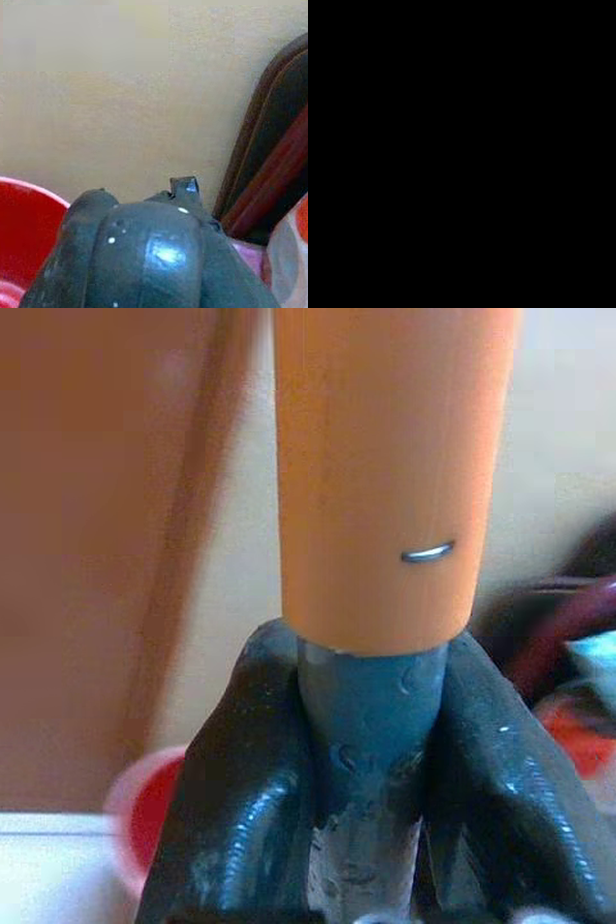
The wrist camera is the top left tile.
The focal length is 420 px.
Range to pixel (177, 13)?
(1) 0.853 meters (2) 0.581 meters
(2)
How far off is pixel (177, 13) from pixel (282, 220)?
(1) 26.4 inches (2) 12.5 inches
(2)
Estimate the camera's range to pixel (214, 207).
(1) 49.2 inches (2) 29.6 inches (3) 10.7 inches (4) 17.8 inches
(2)
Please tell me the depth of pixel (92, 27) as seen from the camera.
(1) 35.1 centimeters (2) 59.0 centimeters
(2)
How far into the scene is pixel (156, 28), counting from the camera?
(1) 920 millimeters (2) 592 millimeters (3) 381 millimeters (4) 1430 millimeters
(2)
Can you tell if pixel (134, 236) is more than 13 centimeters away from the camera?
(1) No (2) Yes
(1)
